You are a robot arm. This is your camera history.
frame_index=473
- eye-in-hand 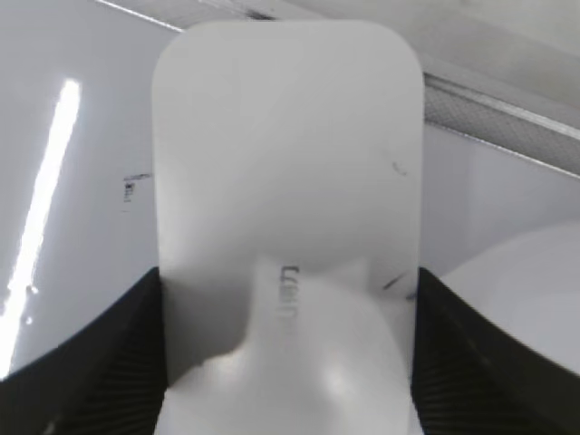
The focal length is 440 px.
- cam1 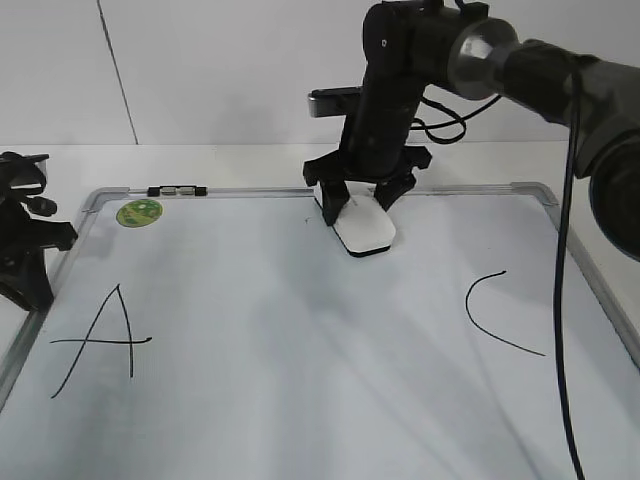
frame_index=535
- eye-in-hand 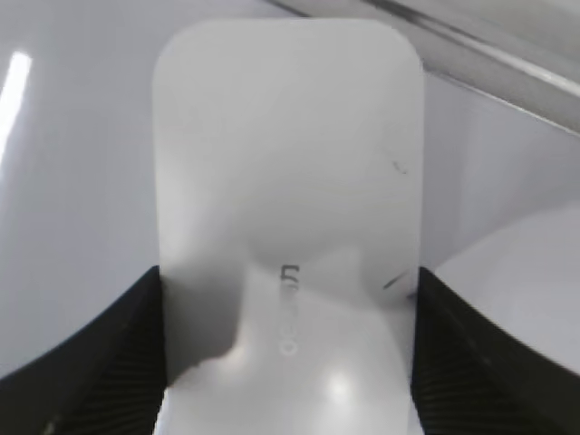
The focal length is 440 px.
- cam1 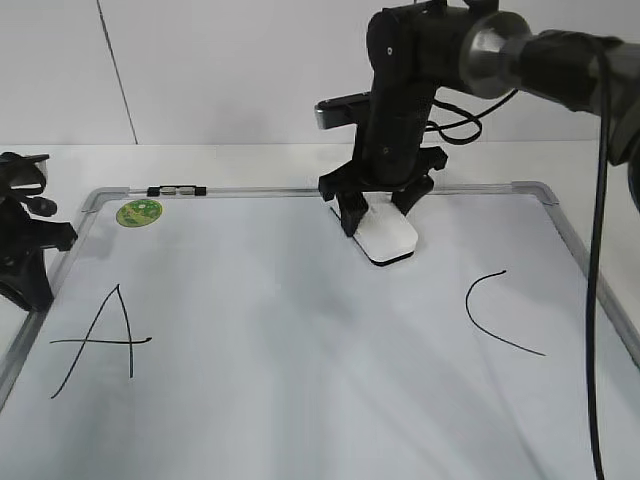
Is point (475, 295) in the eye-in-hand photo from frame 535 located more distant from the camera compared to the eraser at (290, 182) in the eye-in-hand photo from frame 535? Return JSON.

{"answer": true}

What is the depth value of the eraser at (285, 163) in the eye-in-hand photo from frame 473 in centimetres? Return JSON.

{"answer_cm": 9.9}

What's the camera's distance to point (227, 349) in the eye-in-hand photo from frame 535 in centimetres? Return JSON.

{"answer_cm": 10.7}

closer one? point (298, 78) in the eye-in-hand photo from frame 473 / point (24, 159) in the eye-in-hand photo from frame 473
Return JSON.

{"answer": "point (298, 78) in the eye-in-hand photo from frame 473"}

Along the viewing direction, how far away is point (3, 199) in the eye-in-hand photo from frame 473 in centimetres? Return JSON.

{"answer_cm": 14.3}

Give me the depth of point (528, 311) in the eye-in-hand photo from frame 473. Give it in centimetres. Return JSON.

{"answer_cm": 13.3}

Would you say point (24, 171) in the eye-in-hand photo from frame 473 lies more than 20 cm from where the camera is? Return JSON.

{"answer": false}

